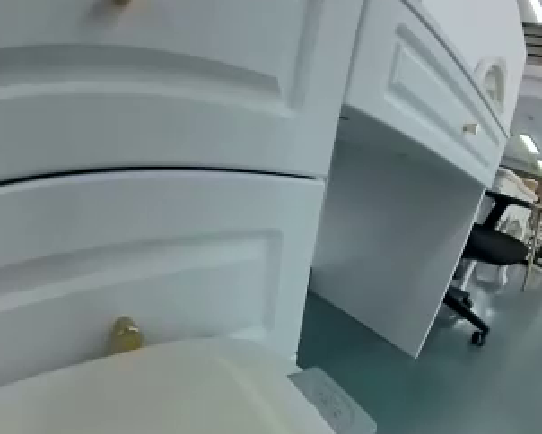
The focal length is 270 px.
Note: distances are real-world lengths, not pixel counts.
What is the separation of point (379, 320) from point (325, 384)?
891mm

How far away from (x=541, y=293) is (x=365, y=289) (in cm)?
241.0

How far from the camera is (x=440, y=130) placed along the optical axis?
0.39 meters

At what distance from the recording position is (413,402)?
0.59 m

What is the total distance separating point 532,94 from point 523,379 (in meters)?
4.68

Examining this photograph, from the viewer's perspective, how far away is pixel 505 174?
3.660ft

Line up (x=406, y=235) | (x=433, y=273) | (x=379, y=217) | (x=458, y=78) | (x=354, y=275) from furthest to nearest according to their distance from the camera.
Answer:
(x=354, y=275) > (x=379, y=217) > (x=406, y=235) > (x=433, y=273) > (x=458, y=78)

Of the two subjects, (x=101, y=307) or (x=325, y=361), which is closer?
(x=101, y=307)

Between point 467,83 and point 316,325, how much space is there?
34.59 inches

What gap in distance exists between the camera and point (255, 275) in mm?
268

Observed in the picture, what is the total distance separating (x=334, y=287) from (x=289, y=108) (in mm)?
973

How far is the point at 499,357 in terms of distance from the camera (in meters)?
0.81

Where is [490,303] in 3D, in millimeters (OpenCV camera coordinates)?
(1449, 486, 1358)

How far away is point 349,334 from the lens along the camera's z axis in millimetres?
914

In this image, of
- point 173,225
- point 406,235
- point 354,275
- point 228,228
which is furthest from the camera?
point 354,275

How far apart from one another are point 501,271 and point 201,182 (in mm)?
2528

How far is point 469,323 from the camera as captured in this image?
107.4 centimetres

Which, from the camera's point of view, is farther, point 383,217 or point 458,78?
point 383,217

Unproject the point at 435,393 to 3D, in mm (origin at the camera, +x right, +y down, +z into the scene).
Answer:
(517, 540, 623)

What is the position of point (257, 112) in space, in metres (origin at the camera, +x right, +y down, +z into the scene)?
(-0.012, -0.084, 0.229)

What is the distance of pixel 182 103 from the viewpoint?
0.20m

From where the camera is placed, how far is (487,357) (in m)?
0.80

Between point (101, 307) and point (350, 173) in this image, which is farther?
point (350, 173)
